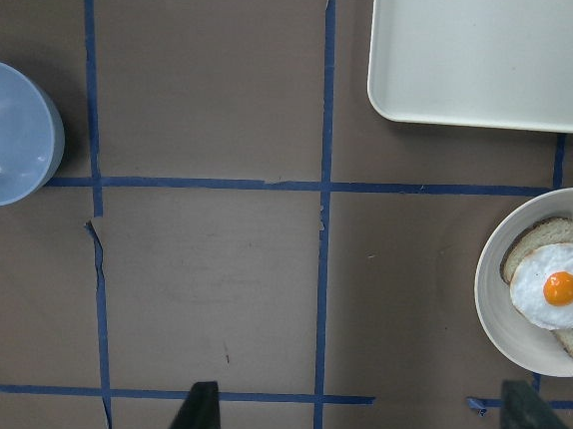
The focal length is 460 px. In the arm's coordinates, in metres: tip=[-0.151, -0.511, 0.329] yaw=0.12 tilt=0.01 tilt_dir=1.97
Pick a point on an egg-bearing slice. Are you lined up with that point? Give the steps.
Egg-bearing slice: pixel (555, 284)
Spot straight below the gripper: (335, 248)
Error right in the image ≈ 0.220 m
Error up in the image ≈ -0.037 m
Image right, in the arm's axes = (cos(yaw), sin(yaw)) = (cos(0.12), sin(0.12)) = (0.993, 0.120)
Image up, in the arm's axes = (-sin(yaw), cos(yaw)) = (-0.120, 0.993)
Move = error right * image right + error up * image up = 0.220 * (0.993, 0.120) + (-0.037) * (-0.120, 0.993) = (0.223, -0.010) m
Goal = tip + move = (-0.151, -0.511) + (0.223, -0.010) = (0.072, -0.521) m
Distance to move = sqrt(0.223^2 + (-0.010)^2) = 0.223 m
Lined up (within 0.02 m)? 0.223 >= 0.02, so no
